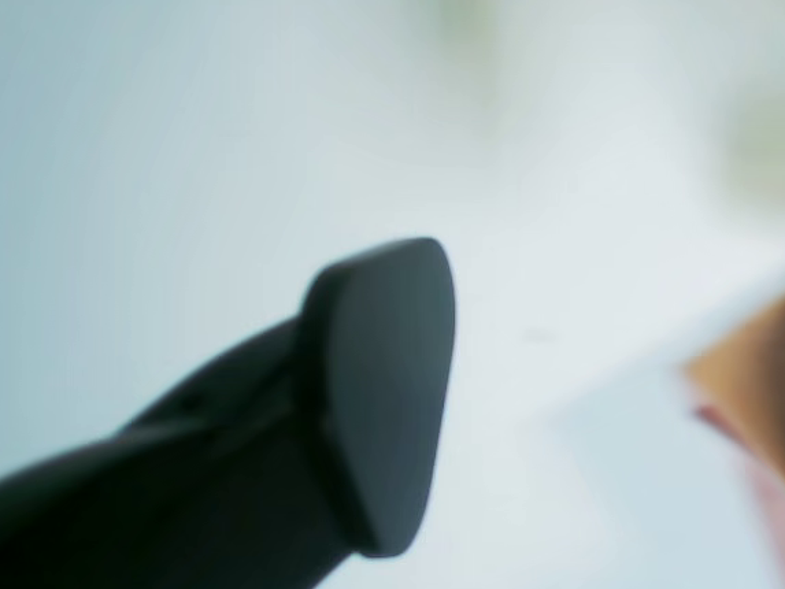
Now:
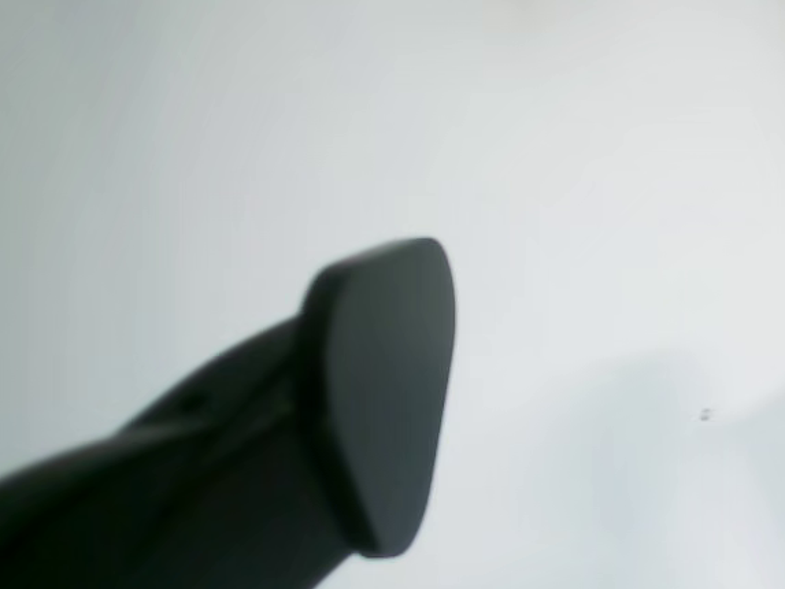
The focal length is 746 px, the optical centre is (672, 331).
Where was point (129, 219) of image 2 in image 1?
out of view
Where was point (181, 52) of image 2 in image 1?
out of view
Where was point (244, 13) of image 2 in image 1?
out of view
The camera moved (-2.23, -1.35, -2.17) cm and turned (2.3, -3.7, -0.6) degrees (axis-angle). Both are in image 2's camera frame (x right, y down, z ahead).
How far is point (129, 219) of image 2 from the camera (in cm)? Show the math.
Same point in image 1: out of view, so can't triangulate
Estimated depth ≈ 21.6 cm
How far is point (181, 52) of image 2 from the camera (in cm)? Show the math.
Same point in image 1: out of view, so can't triangulate
Estimated depth ≈ 21.0 cm
